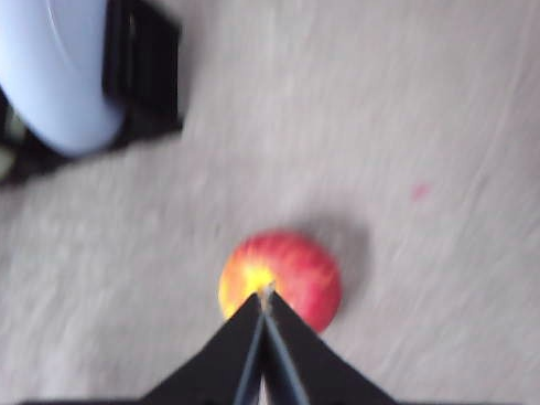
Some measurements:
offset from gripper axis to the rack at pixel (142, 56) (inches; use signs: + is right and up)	[-4.1, 1.6]
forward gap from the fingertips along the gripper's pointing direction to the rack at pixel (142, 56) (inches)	12.9
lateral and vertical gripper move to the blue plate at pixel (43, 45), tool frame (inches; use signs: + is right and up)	[-5.6, 2.1]
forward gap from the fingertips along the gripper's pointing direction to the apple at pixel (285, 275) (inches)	5.5
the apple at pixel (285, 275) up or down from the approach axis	down
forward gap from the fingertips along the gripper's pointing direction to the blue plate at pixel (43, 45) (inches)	8.7
